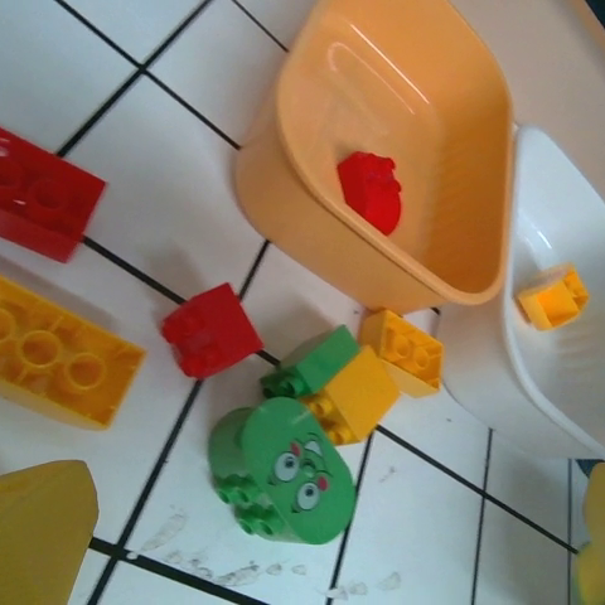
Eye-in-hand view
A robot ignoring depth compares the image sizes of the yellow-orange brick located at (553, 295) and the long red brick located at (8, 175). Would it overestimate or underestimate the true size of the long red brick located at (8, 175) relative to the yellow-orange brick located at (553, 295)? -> overestimate
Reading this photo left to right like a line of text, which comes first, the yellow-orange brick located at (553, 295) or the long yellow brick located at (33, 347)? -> the long yellow brick
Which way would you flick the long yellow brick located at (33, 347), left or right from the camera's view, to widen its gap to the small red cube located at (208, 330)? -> left
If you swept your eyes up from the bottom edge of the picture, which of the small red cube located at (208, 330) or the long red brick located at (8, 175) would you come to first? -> the small red cube
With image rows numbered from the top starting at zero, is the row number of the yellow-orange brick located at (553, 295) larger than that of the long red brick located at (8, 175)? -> yes
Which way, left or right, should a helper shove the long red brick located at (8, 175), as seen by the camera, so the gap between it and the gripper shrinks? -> right
